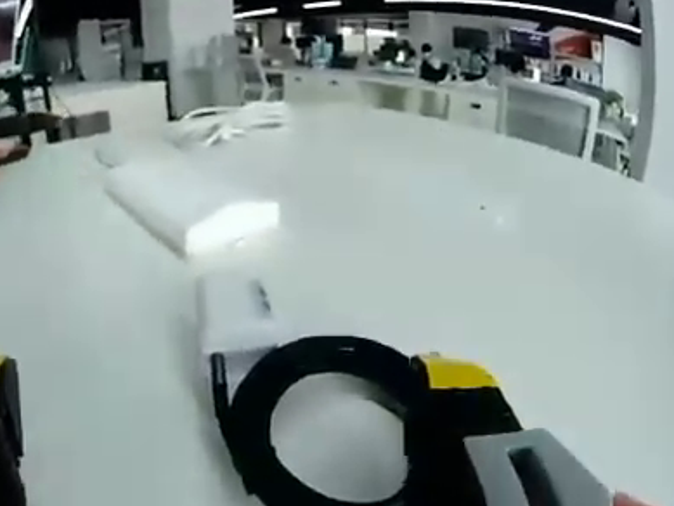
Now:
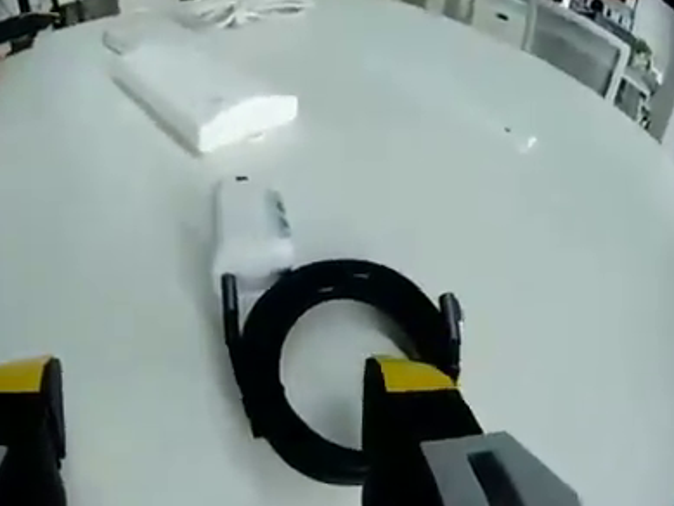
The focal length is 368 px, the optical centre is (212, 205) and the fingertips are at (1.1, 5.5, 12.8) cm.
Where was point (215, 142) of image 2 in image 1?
[202, 245]
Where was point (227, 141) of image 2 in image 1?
[214, 244]
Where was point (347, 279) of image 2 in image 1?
[333, 353]
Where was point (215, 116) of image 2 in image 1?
[202, 219]
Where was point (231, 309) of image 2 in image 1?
[220, 383]
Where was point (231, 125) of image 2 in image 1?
[217, 228]
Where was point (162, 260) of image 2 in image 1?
[151, 349]
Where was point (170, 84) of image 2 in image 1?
[159, 194]
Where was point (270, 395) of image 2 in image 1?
[261, 457]
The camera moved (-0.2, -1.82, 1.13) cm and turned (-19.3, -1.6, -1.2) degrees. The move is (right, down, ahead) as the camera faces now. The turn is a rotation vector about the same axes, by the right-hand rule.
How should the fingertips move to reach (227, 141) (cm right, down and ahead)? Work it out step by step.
Same point in image 1: (214, 244)
Lens distortion: too large to triangulate
Depth ≈ 26.2 cm
Right of the camera = (x - centre x) × depth / focal length = (227 - 212) × 26.2 / 368 = 1.1 cm
Down from the camera = (y - centre y) × depth / focal length = (141 - 205) × 26.2 / 368 = -4.6 cm
From the fingertips = (right, down, depth) - fingertips = (1.1, -4.6, 26.2) - (1.1, 5.5, 12.8) = (0.0, -10.1, 13.4) cm
If I closed now, would that point be between the fingertips? no
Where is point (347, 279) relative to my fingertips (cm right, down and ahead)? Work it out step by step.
Same point in image 1: (333, 353)
Lens distortion: too large to triangulate
Depth ≈ 14.6 cm
Right of the camera ≈ 5.7 cm
Down from the camera ≈ 3.1 cm
From the fingertips = (right, down, depth) - fingertips = (5.7, 3.1, 14.6) - (1.1, 5.5, 12.8) = (4.6, -2.4, 1.8) cm
If I closed now, would that point be between the fingertips? no
